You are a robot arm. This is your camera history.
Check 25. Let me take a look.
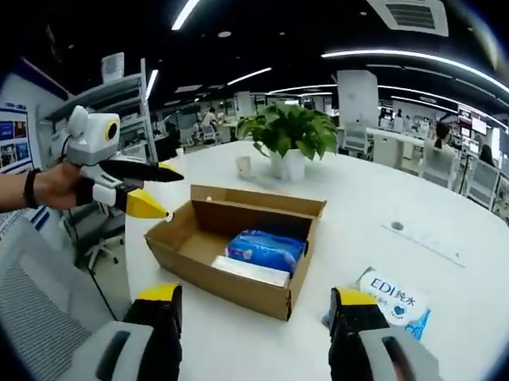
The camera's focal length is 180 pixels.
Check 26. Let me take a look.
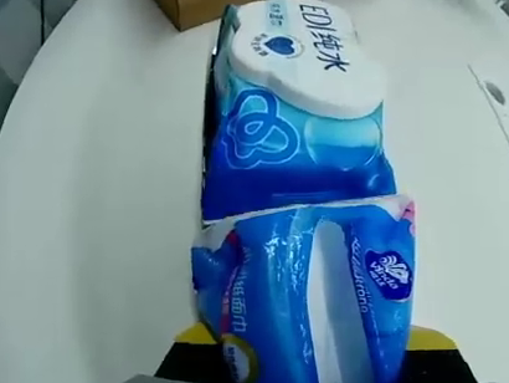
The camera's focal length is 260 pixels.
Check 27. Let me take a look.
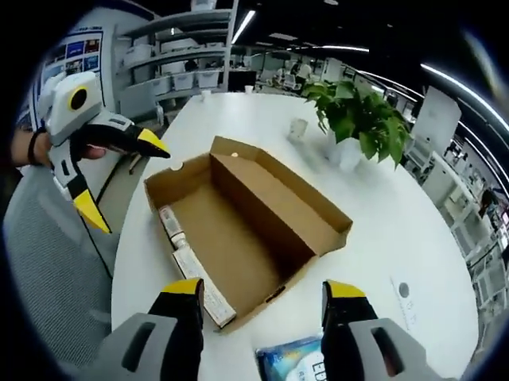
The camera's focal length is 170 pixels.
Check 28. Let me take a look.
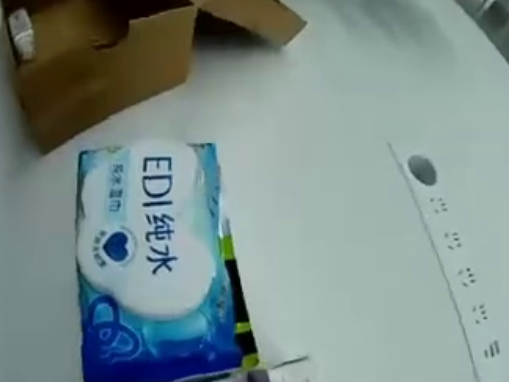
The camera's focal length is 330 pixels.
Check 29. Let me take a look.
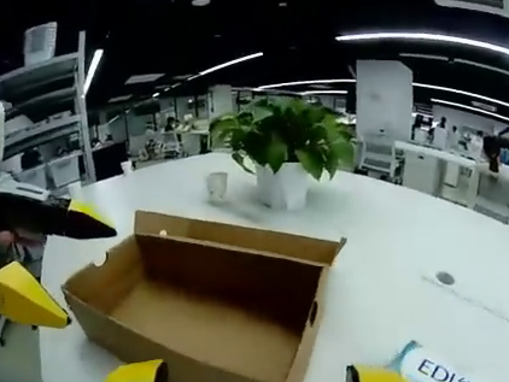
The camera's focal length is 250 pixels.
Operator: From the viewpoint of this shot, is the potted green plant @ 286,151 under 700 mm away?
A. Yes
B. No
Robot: A
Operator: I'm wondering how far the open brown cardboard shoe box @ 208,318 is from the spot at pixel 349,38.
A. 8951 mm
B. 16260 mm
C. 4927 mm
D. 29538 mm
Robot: C
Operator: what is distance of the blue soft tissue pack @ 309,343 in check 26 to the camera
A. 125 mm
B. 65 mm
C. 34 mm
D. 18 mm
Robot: B
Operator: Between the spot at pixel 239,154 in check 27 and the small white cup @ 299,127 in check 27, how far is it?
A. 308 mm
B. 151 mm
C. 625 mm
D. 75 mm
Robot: A
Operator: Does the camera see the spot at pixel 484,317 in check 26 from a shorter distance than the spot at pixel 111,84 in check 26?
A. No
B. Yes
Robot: B
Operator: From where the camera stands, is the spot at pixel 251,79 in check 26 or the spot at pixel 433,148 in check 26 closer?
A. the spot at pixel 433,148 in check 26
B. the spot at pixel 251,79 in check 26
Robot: B
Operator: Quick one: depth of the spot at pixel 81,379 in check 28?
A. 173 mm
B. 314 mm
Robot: A
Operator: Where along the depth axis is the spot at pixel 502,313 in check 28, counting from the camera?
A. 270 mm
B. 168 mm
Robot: A
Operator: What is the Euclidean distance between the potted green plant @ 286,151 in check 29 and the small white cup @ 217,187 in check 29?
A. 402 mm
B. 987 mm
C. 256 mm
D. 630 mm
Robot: C
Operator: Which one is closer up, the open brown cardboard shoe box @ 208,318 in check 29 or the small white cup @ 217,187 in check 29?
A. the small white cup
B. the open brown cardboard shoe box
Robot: B
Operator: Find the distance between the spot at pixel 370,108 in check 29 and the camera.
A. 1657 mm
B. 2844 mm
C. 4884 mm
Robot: C
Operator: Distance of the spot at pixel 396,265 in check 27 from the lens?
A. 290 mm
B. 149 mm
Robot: A
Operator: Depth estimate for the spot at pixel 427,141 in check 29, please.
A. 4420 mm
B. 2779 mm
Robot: A
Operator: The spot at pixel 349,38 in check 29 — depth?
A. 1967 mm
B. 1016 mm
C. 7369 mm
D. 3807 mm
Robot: D
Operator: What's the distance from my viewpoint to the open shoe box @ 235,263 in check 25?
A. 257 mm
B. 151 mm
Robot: A
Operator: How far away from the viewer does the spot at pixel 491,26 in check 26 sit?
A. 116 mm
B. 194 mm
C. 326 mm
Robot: C
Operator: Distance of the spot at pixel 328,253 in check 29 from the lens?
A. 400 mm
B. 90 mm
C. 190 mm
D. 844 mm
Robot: A
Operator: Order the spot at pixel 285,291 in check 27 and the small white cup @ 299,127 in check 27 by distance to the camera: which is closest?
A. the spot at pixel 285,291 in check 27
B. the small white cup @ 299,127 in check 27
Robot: A
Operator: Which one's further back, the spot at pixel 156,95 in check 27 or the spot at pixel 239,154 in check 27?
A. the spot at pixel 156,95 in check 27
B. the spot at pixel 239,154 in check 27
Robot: A
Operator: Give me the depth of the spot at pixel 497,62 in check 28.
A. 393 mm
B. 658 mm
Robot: B
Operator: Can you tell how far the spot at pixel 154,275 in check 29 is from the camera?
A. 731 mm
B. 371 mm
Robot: B
